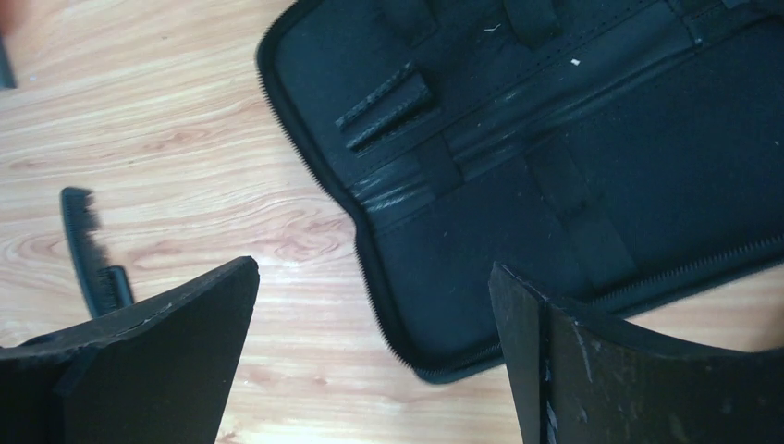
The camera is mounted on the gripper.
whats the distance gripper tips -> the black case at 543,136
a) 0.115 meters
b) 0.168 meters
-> a)
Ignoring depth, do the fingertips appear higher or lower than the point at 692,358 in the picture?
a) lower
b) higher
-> b)
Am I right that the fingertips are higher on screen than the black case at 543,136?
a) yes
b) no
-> b)
